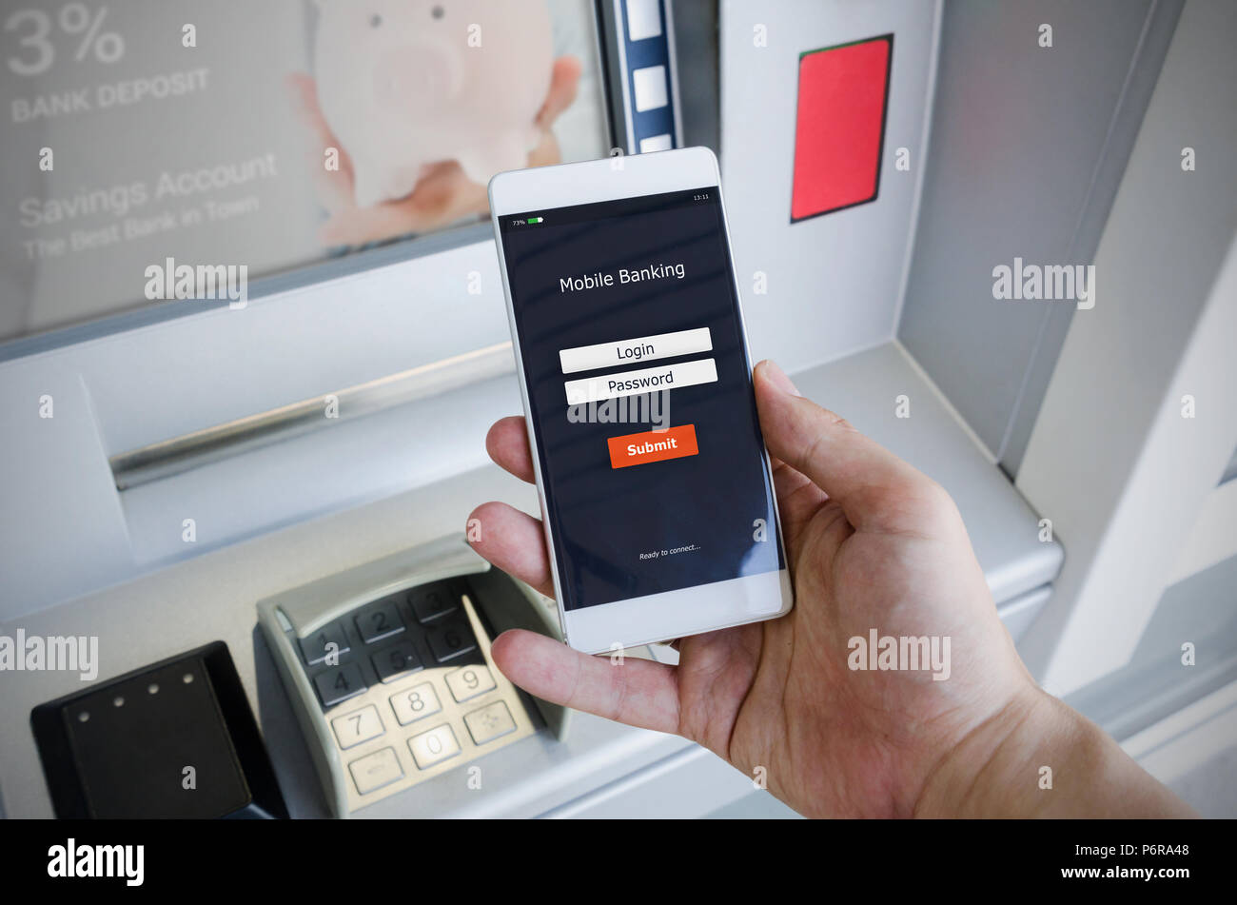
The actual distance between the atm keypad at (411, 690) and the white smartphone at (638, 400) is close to 12.3 centimetres.
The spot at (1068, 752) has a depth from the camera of 38.1 centimetres.
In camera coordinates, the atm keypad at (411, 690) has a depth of 43.3 centimetres.
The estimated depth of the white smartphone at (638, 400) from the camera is 42.4 centimetres.
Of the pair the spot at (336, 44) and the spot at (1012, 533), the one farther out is the spot at (1012, 533).
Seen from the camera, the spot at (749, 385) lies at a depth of 42.8 centimetres.
